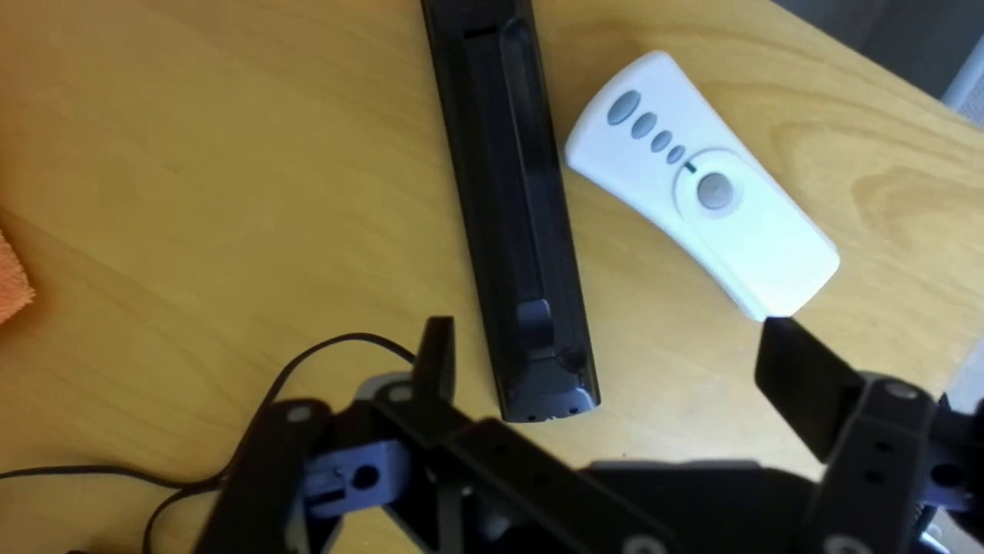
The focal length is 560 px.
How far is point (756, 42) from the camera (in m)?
0.261
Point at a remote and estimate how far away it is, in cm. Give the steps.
Pixel: (654, 147)
Edges: (601, 90), (795, 312)
Span in pixels = √((795 − 601)² + (312 − 90)²) = 295 px
Physical span ≈ 12.9 cm
Distance = focal length × physical span / span in pixels = 560 × 12.9 / 295 = 24.5 cm
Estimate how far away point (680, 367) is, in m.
0.281
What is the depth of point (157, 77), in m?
0.272
